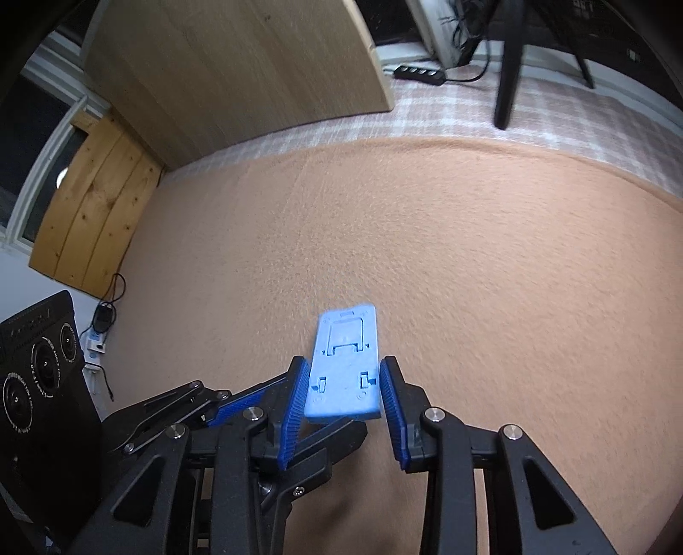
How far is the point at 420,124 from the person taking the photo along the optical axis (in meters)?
0.199

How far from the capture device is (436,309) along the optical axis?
0.149 metres

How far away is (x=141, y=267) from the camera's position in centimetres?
39.5

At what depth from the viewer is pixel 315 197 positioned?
0.222m

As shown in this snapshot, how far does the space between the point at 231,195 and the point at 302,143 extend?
0.364 ft

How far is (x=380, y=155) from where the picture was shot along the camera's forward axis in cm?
20.5

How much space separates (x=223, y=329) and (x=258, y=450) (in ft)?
0.608

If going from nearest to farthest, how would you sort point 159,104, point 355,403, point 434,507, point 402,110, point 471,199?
point 434,507 < point 355,403 < point 471,199 < point 402,110 < point 159,104

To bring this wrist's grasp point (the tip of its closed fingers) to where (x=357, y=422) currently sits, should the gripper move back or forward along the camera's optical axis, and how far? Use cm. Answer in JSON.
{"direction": "back", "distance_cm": 3.3}

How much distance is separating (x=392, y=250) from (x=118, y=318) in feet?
1.843

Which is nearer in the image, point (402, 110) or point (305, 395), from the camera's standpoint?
point (305, 395)

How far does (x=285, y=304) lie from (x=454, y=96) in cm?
26.3

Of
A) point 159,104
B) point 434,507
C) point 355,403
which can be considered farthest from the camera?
point 159,104

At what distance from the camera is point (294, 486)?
2.79 inches

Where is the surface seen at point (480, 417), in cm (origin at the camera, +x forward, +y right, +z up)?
(11.9, 7.6, -6.8)

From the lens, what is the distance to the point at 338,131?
244 mm

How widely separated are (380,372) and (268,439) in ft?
0.204

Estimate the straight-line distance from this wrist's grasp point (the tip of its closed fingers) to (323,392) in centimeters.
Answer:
1.7

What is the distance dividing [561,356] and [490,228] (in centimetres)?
9.2

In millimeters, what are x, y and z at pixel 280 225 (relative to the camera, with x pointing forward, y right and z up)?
(231, -57, 64)

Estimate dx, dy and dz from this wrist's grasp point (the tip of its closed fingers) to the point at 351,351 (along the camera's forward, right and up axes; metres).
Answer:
(0.003, 0.003, 0.008)

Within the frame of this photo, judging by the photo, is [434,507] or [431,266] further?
[431,266]

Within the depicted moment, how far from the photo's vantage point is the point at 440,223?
0.536 ft

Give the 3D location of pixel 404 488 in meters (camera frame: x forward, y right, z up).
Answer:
(0.123, 0.037, -0.116)

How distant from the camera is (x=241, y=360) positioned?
205mm

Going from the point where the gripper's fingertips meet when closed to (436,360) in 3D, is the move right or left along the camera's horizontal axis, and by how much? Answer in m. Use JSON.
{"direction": "right", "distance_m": 0.052}

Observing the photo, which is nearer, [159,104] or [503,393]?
[503,393]
